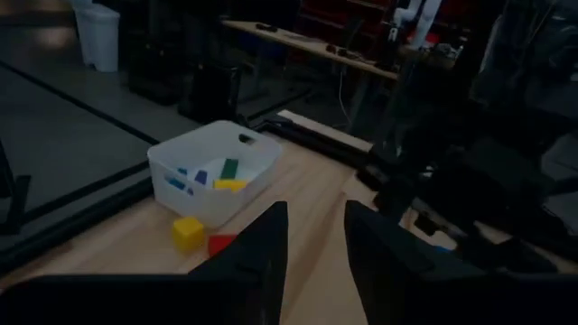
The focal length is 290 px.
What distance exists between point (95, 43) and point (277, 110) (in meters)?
1.977

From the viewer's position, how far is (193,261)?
0.375m

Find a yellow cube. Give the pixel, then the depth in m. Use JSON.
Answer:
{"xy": [188, 231], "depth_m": 0.376}

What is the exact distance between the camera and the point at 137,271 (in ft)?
1.130

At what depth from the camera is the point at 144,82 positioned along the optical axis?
281.8cm

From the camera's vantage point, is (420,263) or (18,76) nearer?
(420,263)

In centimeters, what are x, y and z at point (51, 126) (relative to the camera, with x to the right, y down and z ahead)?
(-171.3, -27.6, 206.9)

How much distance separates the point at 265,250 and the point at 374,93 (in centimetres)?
341.9

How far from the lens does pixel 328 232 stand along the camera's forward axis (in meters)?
0.482

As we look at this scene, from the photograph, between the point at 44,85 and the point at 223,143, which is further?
the point at 44,85

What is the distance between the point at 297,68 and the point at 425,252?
4042mm

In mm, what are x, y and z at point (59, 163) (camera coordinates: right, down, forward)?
(-1412, -9, 1759)

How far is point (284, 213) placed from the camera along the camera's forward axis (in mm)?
95

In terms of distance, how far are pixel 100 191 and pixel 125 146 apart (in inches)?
20.49

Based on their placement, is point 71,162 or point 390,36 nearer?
point 71,162

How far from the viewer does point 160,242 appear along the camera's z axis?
0.388 m

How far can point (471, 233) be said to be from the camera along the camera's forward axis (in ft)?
0.850

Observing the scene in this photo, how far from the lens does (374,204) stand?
12.35 inches
